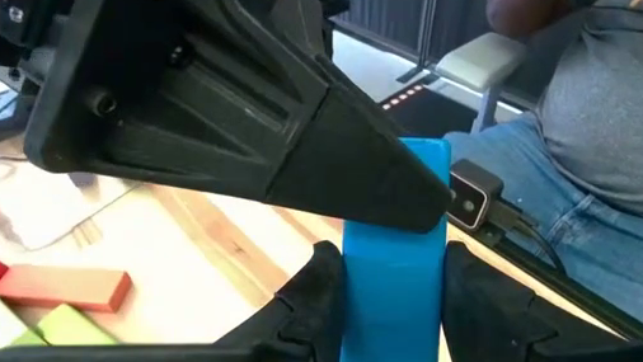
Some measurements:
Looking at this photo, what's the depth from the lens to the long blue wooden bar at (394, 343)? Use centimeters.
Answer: The depth is 8.9 cm.
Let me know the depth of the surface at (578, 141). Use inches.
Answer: I'd estimate 22.8 in.
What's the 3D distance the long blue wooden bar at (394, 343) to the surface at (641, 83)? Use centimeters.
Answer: Roughly 61.5 cm in a straight line.
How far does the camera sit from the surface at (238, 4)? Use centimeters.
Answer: 7.5 cm from the camera.
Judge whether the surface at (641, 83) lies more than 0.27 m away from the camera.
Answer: Yes
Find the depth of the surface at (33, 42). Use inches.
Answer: Roughly 3.1 in.
